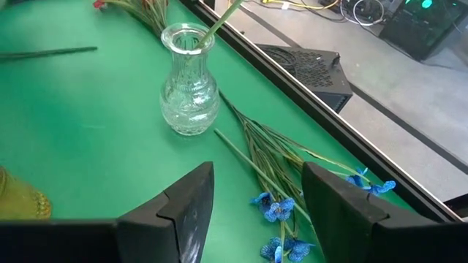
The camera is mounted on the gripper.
**How far left or right should I steer the arm to line up with the small yellow vase at pixel (25, 204)? Measure in inches.**
7.9 inches left

**Does pointing the jaws straight at the small yellow vase at pixel (25, 204) require an upward or a downward shift in the gripper camera image?**
down

**Estimate how much forward motion is left before the fingertips draw level with the small yellow vase at pixel (25, 204). Measure in inches.**
approx. 3.0 inches

